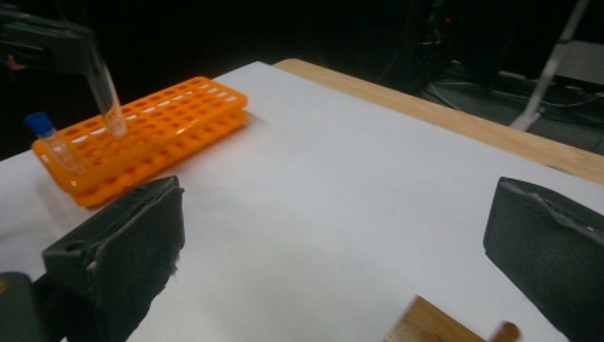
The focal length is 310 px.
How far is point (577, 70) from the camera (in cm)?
133.9
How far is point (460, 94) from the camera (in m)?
1.798
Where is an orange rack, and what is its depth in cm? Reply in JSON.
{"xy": [178, 118], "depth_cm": 39.7}
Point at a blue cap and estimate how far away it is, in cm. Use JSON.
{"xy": [36, 120], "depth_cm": 27.4}
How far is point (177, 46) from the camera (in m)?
1.153
